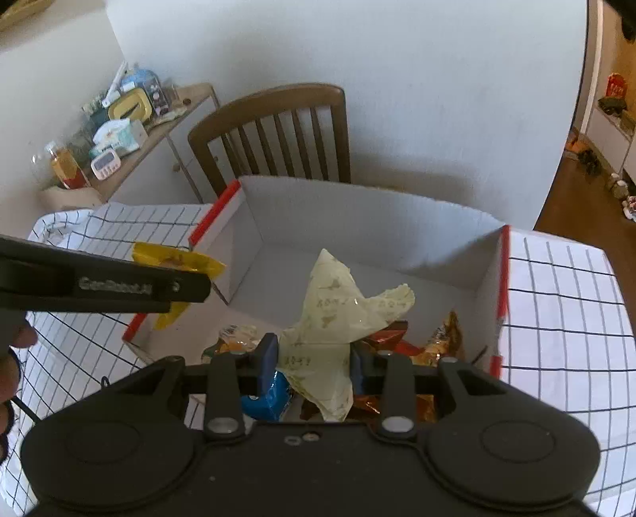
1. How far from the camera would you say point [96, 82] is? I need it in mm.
674 mm.
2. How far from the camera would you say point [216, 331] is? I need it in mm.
320 mm.
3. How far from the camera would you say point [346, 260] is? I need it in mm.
344 mm.
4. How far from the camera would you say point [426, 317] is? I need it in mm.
287 mm.
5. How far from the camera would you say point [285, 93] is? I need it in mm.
700 mm.
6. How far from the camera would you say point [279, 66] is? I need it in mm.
785 mm.
